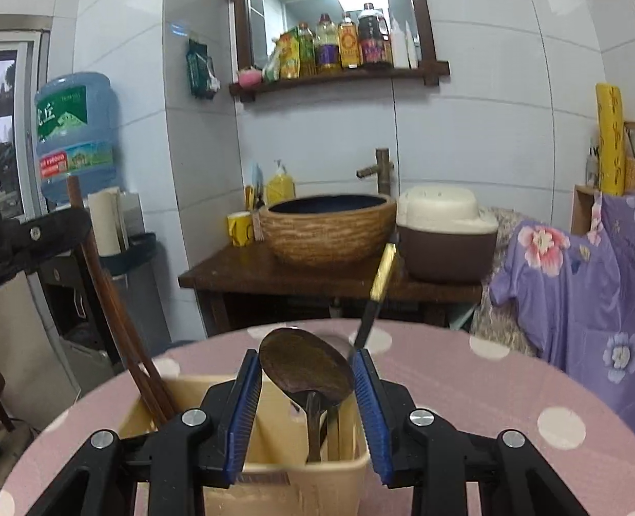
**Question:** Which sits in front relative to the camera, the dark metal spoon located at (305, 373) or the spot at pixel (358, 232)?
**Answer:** The dark metal spoon located at (305, 373)

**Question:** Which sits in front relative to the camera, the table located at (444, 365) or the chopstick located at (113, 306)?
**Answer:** The chopstick

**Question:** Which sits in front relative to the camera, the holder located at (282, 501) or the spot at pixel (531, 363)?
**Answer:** The holder located at (282, 501)

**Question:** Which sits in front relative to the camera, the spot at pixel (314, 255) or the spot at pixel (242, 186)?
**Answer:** The spot at pixel (314, 255)

